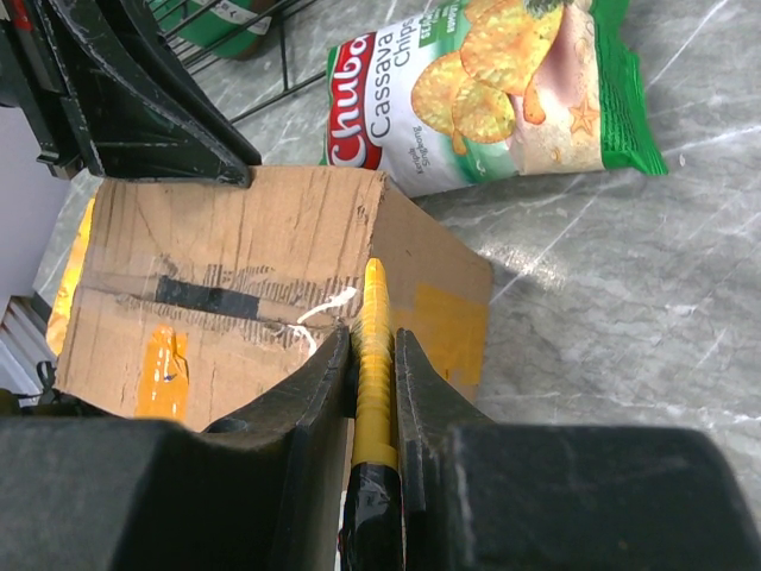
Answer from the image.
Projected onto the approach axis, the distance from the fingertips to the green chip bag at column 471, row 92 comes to 21.5 cm.
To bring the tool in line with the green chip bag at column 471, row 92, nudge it right.
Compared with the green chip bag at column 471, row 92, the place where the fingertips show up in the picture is lower.
